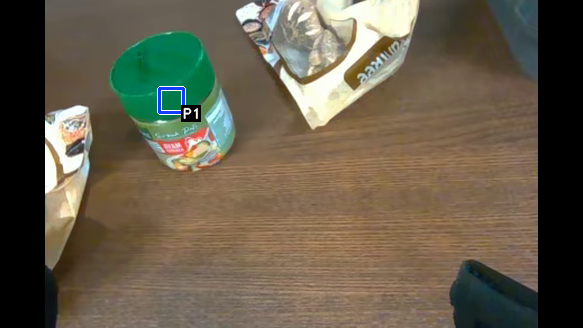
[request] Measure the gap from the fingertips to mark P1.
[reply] 0.161 m
